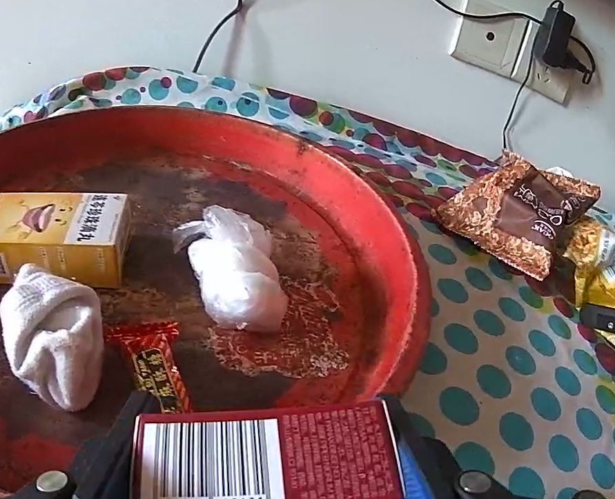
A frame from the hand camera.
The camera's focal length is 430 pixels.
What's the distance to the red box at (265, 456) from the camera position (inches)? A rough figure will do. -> 3 inches, roughly.
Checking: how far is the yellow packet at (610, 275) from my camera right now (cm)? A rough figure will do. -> Somewhere near 27 centimetres.
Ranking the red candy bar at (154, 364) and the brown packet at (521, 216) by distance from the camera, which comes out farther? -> That's the brown packet.
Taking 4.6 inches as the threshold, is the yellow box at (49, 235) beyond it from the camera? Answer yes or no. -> Yes
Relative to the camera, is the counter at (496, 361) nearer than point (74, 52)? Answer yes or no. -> Yes
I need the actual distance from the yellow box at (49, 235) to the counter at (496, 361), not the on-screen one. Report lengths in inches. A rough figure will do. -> Straight line: 10 inches.
